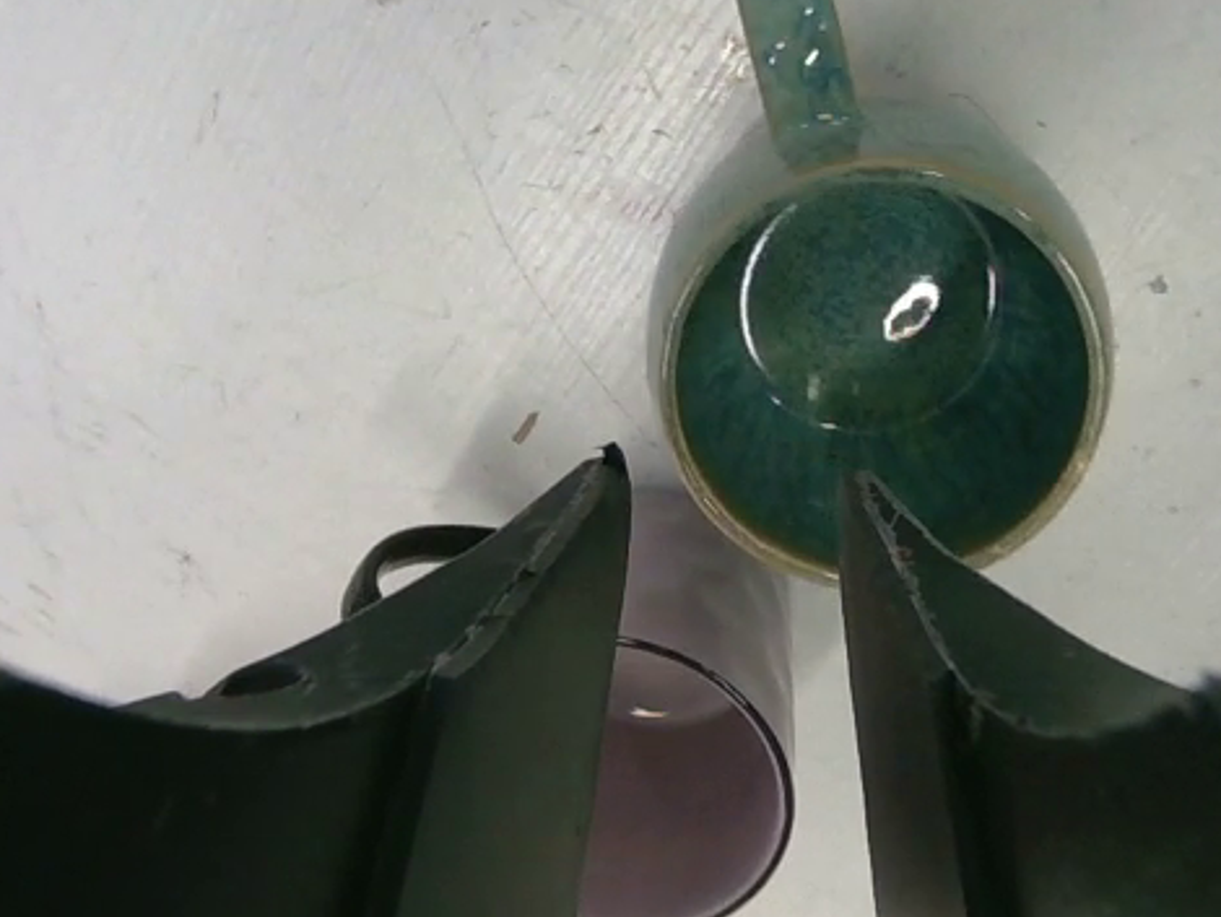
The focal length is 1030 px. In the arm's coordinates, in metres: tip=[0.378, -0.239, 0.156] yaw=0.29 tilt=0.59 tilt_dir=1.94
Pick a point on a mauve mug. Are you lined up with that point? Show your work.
Mauve mug: pixel (689, 788)
Going straight down, the gripper lands at: (777, 289)
Gap right in the picture ~ -0.022 m
Gap up in the picture ~ -0.141 m
Picture right, in the arm's axes = (cos(yaw), sin(yaw)) = (cos(0.29), sin(0.29)) = (0.958, 0.286)
Picture up, in the arm's axes = (-sin(yaw), cos(yaw)) = (-0.286, 0.958)
Move = gap right * picture right + gap up * picture up = -0.022 * (0.958, 0.286) + (-0.141) * (-0.286, 0.958) = (0.019, -0.141) m
Goal = tip + move = (0.378, -0.239) + (0.019, -0.141) = (0.397, -0.380) m
Distance to move = sqrt(0.019**2 + (-0.141)**2) = 0.142 m
Lined up (within 0.02 m)? 0.142 >= 0.02, so no
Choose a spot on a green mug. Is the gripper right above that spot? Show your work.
Green mug: pixel (887, 349)
Going straight down, the gripper lands at: (777, 289)
Gap right in the picture ~ 0.031 m
Gap up in the picture ~ -0.016 m
Picture right, in the arm's axes = (cos(yaw), sin(yaw)) = (cos(0.29), sin(0.29)) = (0.958, 0.286)
Picture up, in the arm's axes = (-sin(yaw), cos(yaw)) = (-0.286, 0.958)
Move = gap right * picture right + gap up * picture up = 0.031 * (0.958, 0.286) + (-0.016) * (-0.286, 0.958) = (0.034, -0.006) m
Goal = tip + move = (0.378, -0.239) + (0.034, -0.006) = (0.412, -0.245) m
Distance to move = sqrt(0.034**2 + (-0.006)**2) = 0.035 m
Lined up (within 0.02 m)? 0.035 >= 0.02, so no
